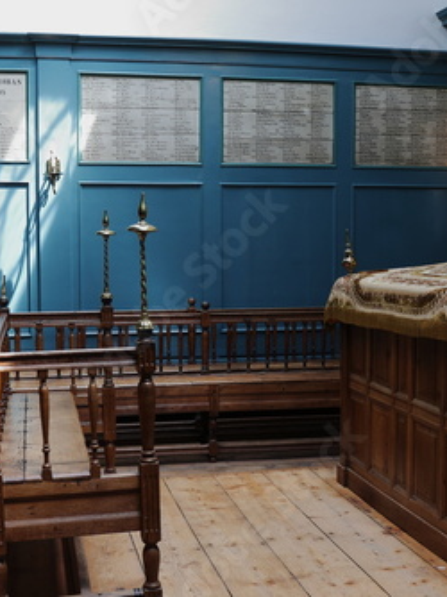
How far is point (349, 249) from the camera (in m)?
5.445
